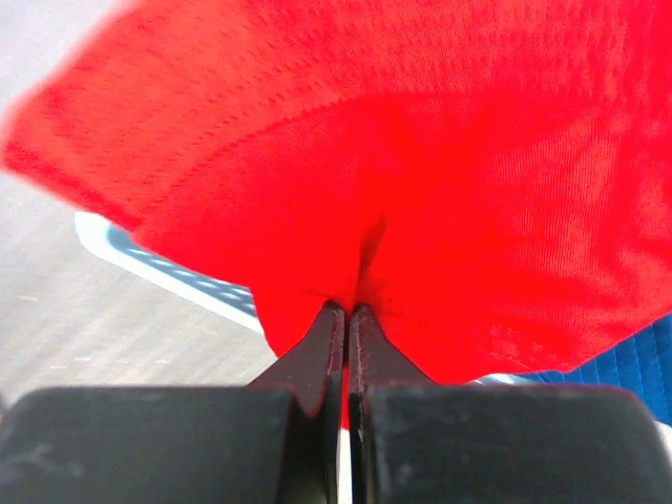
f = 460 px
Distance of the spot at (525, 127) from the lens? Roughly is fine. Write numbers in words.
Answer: Fifteen centimetres
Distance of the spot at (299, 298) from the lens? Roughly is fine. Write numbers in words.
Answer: Fifteen centimetres
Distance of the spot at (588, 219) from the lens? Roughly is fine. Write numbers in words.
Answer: Fourteen centimetres
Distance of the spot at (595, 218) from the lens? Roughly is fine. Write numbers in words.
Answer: Fourteen centimetres
